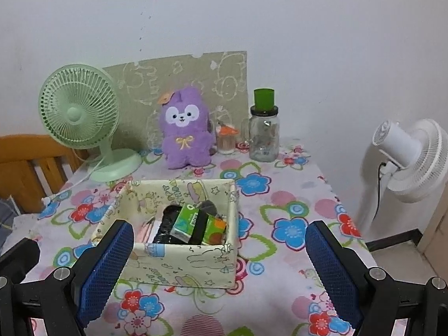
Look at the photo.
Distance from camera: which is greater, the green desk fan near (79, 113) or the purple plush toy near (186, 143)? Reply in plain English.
The purple plush toy is the farther one.
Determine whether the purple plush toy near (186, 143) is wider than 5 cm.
yep
